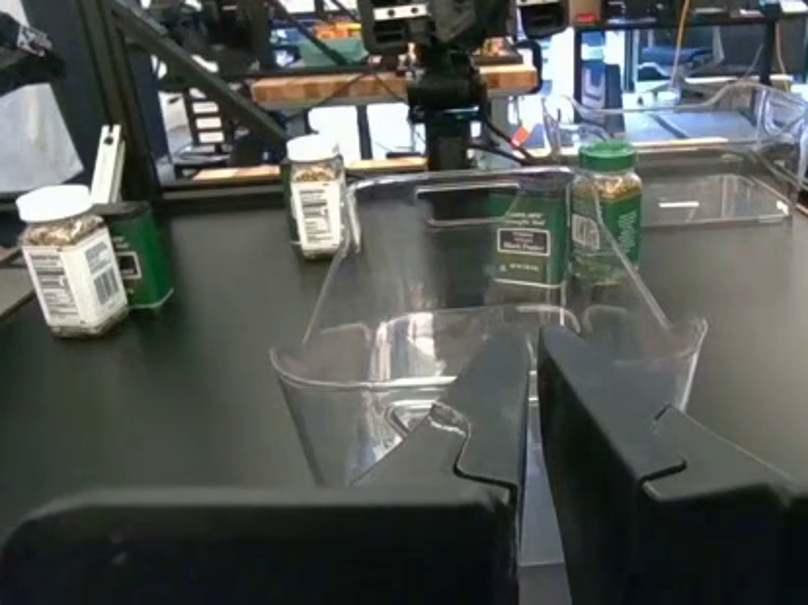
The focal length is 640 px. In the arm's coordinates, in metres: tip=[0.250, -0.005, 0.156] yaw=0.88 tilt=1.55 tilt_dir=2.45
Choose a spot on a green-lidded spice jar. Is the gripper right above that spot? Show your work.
Green-lidded spice jar: pixel (127, 215)
Where the gripper would land: below the picture
Error right in the picture ≈ -0.243 m
Error up in the picture ≈ 0.291 m
Picture right, in the arm's axes = (cos(yaw), sin(yaw)) = (cos(0.88), sin(0.88)) = (0.637, 0.771)
Picture up, in the arm's axes = (-sin(yaw), cos(yaw)) = (-0.771, 0.637)
Move = error right × picture right + error up × picture up = -0.243 × (0.637, 0.771) + 0.291 × (-0.771, 0.637) = (-0.379, -0.002) m
New position = tip + move = (0.250, -0.005) + (-0.379, -0.002) = (-0.129, -0.007) m
Length of the move = √((-0.379)² + (-0.002)²) = 0.379 m
Lined up (within 0.02 m)? 0.379 ≥ 0.02, so no
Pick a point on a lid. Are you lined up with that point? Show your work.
Lid: pixel (53, 203)
Where the gripper would land: below the picture
Error right in the picture ≈ -0.270 m
Error up in the picture ≈ 0.264 m
Picture right, in the arm's axes = (cos(yaw), sin(yaw)) = (cos(0.88), sin(0.88)) = (0.637, 0.771)
Picture up, in the arm's axes = (-sin(yaw), cos(yaw)) = (-0.771, 0.637)
Move = error right × picture right + error up × picture up = -0.270 × (0.637, 0.771) + 0.264 × (-0.771, 0.637) = (-0.376, -0.040) m
New position = tip + move = (0.250, -0.005) + (-0.376, -0.040) = (-0.126, -0.045) m
Length of the move = √((-0.376)² + (-0.040)²) = 0.378 m
Lined up (within 0.02 m)? 0.378 ≥ 0.02, so no
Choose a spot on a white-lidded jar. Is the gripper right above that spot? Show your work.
White-lidded jar: pixel (67, 242)
Where the gripper would land: below the picture
Error right in the picture ≈ -0.261 m
Error up in the picture ≈ 0.254 m
Picture right, in the arm's axes = (cos(yaw), sin(yaw)) = (cos(0.88), sin(0.88)) = (0.637, 0.771)
Picture up, in the arm's axes = (-sin(yaw), cos(yaw)) = (-0.771, 0.637)
Move = error right × picture right + error up × picture up = -0.261 × (0.637, 0.771) + 0.254 × (-0.771, 0.637) = (-0.362, -0.039) m
New position = tip + move = (0.250, -0.005) + (-0.362, -0.039) = (-0.112, -0.044) m
Length of the move = √((-0.362)² + (-0.039)²) = 0.364 m
Lined up (within 0.02 m)? 0.364 ≥ 0.02, so no
